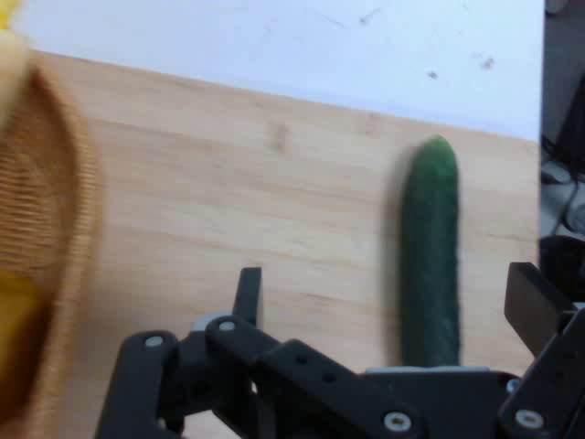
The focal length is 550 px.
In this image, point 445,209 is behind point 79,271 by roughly 8.8cm.
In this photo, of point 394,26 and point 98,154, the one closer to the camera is point 98,154.
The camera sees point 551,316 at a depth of 15.0cm.
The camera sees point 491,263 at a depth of 38.6cm.
